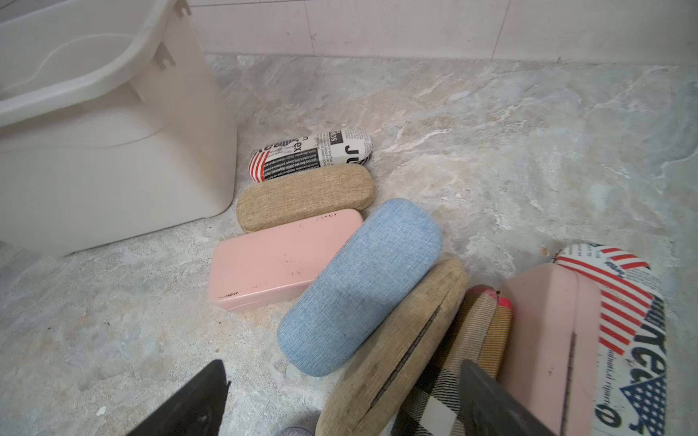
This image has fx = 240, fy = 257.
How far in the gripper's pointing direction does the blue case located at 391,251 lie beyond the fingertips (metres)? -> Approximately 0.098 meters.
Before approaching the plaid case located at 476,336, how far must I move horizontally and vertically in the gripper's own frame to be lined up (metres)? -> 0.088 meters right, then 0.038 meters down.
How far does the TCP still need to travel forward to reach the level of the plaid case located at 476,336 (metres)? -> Approximately 0.050 meters.
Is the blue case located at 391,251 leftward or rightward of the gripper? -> Right.
